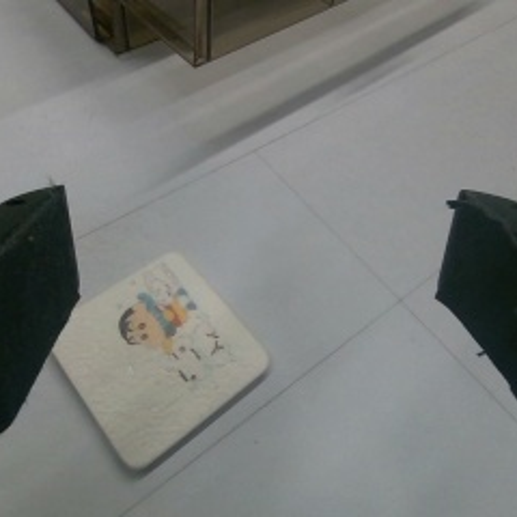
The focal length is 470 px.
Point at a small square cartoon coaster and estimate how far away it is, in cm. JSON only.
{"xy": [162, 358], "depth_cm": 15.6}
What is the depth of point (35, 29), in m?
0.25
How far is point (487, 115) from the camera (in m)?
0.24
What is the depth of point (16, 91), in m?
0.22
